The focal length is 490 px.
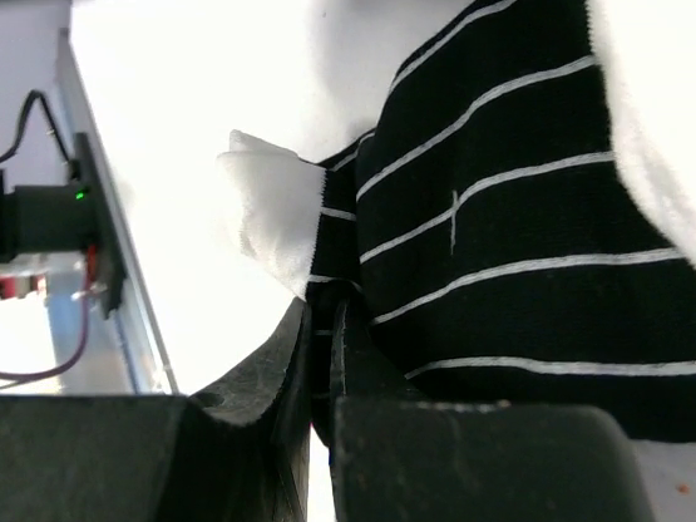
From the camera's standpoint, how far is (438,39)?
0.096 metres

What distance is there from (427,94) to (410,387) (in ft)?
0.188

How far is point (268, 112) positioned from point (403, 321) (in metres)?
0.115

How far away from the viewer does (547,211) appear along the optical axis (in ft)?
0.263

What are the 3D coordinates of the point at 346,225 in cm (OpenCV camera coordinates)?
(0.0, -1.0, 13.1)

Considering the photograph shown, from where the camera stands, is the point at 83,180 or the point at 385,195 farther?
the point at 83,180

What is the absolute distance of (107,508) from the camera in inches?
1.17

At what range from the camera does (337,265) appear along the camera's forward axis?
0.132m

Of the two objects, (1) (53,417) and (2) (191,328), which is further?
(2) (191,328)

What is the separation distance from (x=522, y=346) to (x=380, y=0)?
0.103 m

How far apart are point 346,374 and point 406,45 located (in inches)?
3.49

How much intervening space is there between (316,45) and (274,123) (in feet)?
0.121

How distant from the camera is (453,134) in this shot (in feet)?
0.318

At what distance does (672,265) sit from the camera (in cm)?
6.9

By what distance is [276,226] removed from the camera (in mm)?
131

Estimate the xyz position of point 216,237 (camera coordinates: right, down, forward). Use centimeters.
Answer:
(-6.5, -1.2, 24.2)

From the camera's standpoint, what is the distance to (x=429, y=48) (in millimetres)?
98

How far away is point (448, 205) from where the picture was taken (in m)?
0.101

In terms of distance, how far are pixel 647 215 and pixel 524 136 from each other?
0.076ft

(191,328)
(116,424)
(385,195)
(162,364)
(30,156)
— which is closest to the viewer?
(116,424)

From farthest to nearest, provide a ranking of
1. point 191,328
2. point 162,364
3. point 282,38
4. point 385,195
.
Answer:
point 162,364, point 191,328, point 282,38, point 385,195

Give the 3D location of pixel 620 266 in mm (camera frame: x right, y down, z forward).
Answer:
(40, 1, 73)

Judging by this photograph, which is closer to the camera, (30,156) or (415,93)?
(415,93)
